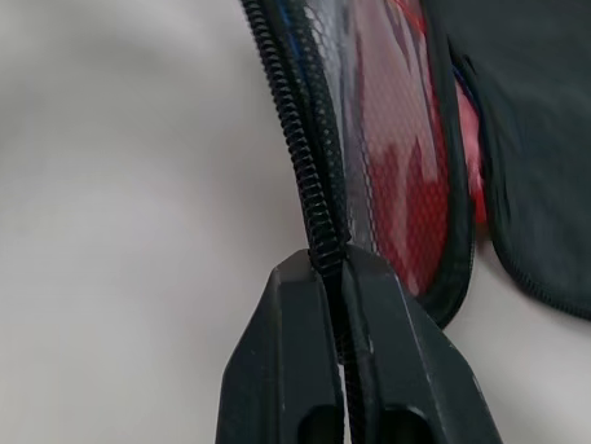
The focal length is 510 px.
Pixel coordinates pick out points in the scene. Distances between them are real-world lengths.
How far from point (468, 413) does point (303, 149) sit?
45 mm

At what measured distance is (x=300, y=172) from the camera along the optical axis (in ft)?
0.278

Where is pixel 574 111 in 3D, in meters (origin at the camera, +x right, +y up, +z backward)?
(0.133, 0.052, -0.247)

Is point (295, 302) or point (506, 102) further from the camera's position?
point (506, 102)

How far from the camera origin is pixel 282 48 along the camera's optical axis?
0.082m

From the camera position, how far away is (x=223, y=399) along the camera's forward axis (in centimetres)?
6.3

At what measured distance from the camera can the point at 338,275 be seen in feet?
0.268

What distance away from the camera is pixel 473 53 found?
25.4 cm

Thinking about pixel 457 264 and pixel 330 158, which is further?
pixel 457 264

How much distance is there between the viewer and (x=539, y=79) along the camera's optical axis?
25.6cm

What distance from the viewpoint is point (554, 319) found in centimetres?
21.1

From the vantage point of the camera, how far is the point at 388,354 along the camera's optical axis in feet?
0.219

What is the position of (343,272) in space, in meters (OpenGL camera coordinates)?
(0.007, -0.008, -0.081)

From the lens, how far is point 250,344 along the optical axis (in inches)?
2.72

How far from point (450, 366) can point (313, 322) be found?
0.061 ft

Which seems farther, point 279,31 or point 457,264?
point 457,264

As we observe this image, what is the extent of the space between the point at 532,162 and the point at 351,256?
171 millimetres

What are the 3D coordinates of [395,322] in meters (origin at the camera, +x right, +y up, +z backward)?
(0.014, -0.014, -0.071)

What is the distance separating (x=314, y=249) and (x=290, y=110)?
2.3 cm

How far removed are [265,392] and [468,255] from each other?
0.146 meters
